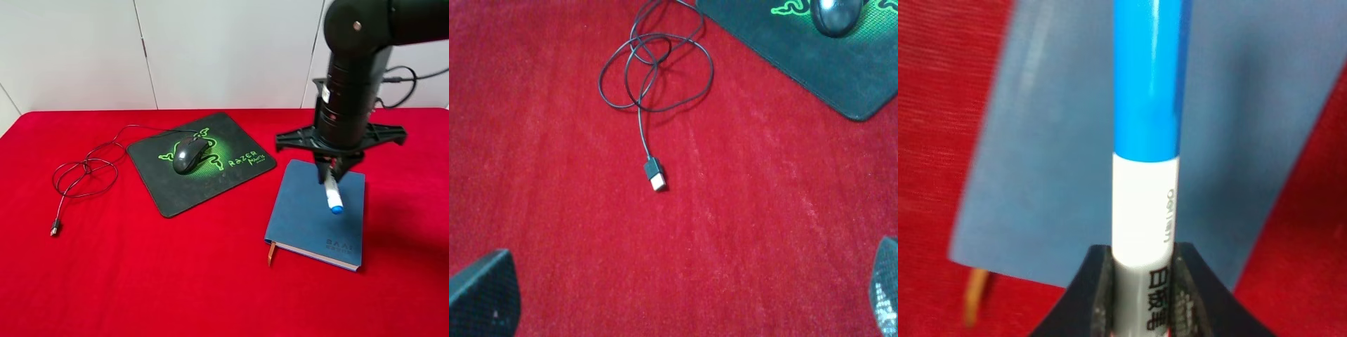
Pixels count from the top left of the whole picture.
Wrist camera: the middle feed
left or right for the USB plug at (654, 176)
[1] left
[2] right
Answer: 1
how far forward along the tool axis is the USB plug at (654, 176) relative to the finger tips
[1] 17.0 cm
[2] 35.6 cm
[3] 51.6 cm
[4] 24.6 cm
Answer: 4
